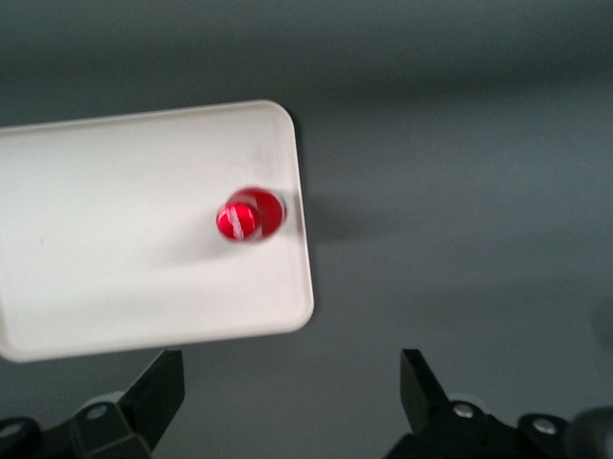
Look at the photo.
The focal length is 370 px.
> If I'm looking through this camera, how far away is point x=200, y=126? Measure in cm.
approx. 42.0 centimetres
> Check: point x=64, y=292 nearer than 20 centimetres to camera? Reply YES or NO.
NO
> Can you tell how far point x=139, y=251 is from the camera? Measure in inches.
approx. 17.0 inches
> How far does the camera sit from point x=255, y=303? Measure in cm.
approx. 44.1 centimetres
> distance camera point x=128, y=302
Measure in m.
approx. 0.436 metres
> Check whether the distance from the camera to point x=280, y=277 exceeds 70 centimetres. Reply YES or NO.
NO
